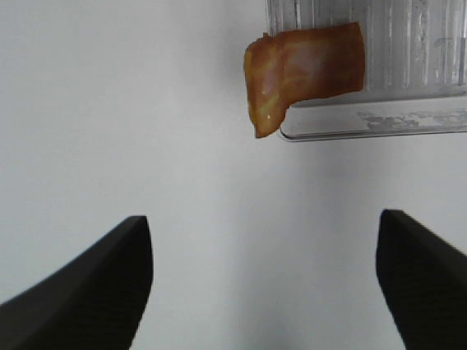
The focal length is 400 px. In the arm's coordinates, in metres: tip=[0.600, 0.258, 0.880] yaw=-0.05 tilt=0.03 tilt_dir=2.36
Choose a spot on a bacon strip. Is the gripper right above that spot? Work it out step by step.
Bacon strip: at (293, 66)
Going straight down, the gripper lands at: (263, 105)
Gap right in the image ≈ 0.018 m
Gap up in the image ≈ 0.028 m
Image right, in the arm's axes = (cos(yaw), sin(yaw)) = (cos(-0.05), sin(-0.05)) = (0.999, -0.050)
Image up, in the arm's axes = (-sin(yaw), cos(yaw)) = (0.050, 0.999)
Move = gap right · image right + gap up · image up = 0.018 · (0.999, -0.050) + 0.028 · (0.050, 0.999) = (0.019, 0.027) m
New position = tip + move = (0.600, 0.258) + (0.019, 0.027) = (0.619, 0.285) m
Length of the move = √(0.019² + 0.027²) = 0.033 m
Lined up (within 0.02 m)? 0.033 ≥ 0.02, so no
